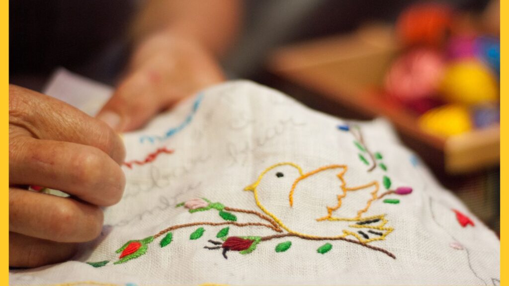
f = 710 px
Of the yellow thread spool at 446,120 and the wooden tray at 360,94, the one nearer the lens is the yellow thread spool.
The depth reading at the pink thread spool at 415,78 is 616 mm.
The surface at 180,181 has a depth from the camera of 333 mm.
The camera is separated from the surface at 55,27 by 398 mm.
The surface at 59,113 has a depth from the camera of 300 mm.
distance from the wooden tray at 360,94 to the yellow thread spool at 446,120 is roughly 115 mm
